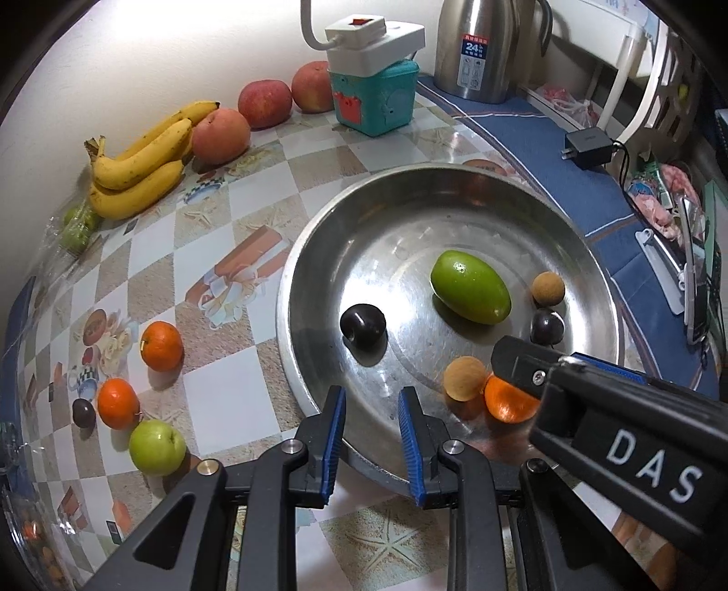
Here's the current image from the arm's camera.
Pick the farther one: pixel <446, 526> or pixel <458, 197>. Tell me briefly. Pixel <458, 197>, I'd say.
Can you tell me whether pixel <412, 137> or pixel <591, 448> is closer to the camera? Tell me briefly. Going with pixel <591, 448>.
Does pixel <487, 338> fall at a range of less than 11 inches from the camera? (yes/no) yes
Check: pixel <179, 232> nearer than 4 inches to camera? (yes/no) no
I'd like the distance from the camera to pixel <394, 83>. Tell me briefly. 8.0 inches from the camera.
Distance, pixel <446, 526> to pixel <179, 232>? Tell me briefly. Approximately 13.0 inches.
